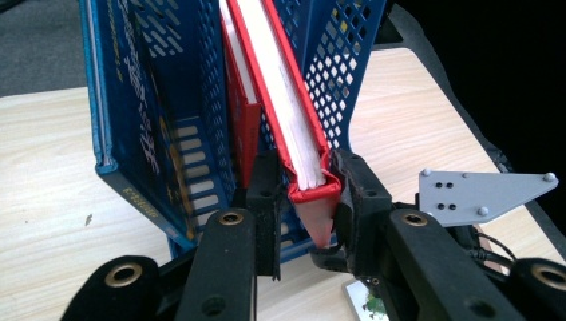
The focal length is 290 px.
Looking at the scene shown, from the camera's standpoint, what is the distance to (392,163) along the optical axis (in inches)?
20.16

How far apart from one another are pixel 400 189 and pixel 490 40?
1109mm

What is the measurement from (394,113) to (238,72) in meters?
0.441

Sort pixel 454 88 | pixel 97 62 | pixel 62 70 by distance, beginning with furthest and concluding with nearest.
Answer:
pixel 454 88, pixel 62 70, pixel 97 62

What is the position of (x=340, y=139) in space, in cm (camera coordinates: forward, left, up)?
(41.0, -8.1, 2.9)

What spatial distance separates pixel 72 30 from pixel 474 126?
1834mm

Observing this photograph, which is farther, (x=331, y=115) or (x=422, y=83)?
(x=422, y=83)

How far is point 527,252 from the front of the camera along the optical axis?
486 mm

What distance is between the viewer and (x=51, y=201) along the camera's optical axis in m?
0.371

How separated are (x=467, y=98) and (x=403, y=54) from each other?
901 mm

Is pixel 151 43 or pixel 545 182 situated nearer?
pixel 545 182

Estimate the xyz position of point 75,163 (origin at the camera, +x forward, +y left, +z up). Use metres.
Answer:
(0.398, 0.287, -0.005)

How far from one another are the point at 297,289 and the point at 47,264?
30.5 cm

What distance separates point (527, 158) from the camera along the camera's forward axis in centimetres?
114.9

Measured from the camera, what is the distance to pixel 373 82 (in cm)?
59.6

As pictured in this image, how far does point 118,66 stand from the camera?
159 mm

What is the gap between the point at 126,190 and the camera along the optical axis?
0.128m

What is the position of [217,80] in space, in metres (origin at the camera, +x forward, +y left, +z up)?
(0.287, 0.065, 0.079)

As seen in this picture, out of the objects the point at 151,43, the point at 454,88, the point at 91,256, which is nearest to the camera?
the point at 151,43

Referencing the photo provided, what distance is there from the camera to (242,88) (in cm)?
20.1

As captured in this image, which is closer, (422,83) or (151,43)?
(151,43)

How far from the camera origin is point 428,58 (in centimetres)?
148.7

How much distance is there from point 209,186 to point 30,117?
0.906 ft
